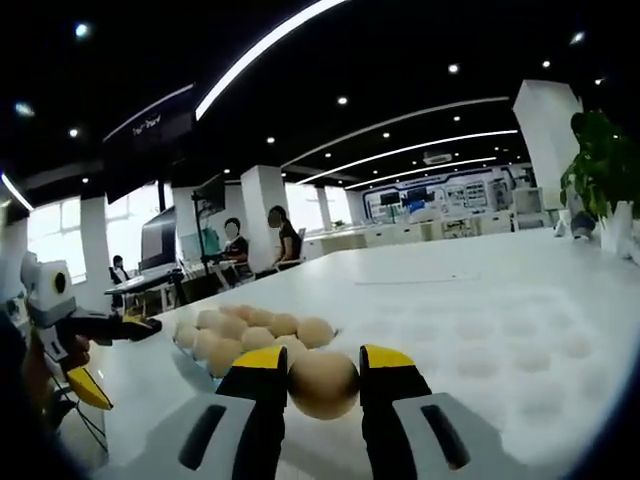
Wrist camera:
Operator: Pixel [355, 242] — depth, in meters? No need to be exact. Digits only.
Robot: 3.47
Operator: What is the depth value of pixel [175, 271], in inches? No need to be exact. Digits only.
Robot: 24
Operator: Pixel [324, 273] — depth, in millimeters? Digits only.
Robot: 718
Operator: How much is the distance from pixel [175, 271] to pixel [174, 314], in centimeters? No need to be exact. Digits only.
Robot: 20
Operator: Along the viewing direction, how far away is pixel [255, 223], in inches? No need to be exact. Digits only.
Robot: 181
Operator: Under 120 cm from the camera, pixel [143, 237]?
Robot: Yes.
